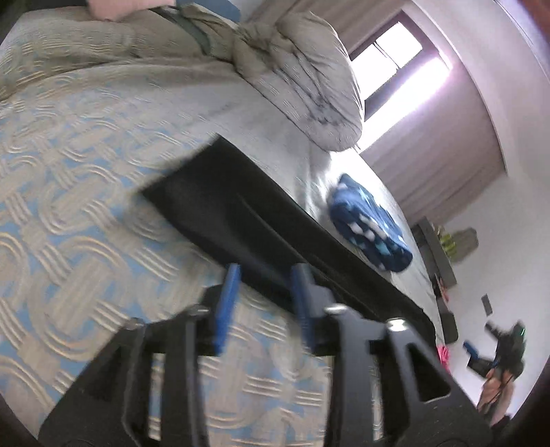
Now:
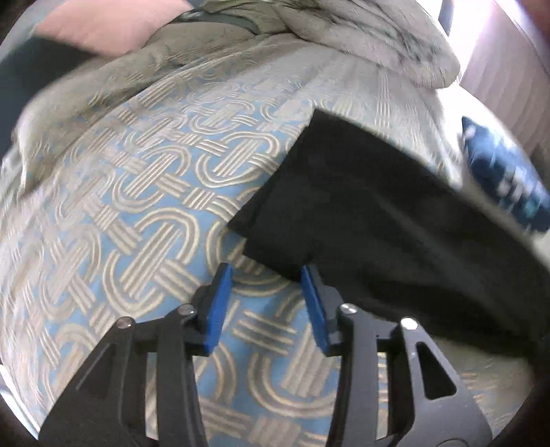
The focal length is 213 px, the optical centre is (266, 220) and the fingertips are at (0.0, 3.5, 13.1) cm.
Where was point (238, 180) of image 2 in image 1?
[151, 165]
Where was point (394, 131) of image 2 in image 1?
[271, 171]
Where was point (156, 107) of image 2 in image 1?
[108, 85]
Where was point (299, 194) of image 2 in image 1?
[195, 196]
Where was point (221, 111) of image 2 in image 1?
[152, 112]
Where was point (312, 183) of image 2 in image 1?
[205, 192]
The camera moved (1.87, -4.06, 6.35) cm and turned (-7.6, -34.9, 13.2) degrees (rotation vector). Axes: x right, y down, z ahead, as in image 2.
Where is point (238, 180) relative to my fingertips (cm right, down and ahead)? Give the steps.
Match in image 1: (151, 165)
Lens distortion: too large to triangulate
Depth ≈ 16.8 cm
Right of the camera ≈ -2.3 cm
Down from the camera ≈ -3.3 cm
Offset = (right, down, depth) − fingertips = (-2.3, -3.3, 16.8) − (0.0, 3.5, 13.1) = (-2.3, -6.8, 3.7) cm
Is that point where the fingertips would close? no
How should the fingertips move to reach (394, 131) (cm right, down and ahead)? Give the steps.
Match in image 1: (271, 171)
Lens distortion: too large to triangulate
Depth ≈ 23.8 cm
Right of the camera ≈ 17.7 cm
Down from the camera ≈ -12.3 cm
Offset = (right, down, depth) − fingertips = (17.7, -12.3, 23.8) − (0.0, 3.5, 13.1) = (17.7, -15.8, 10.7) cm
Is that point where the fingertips would close? no
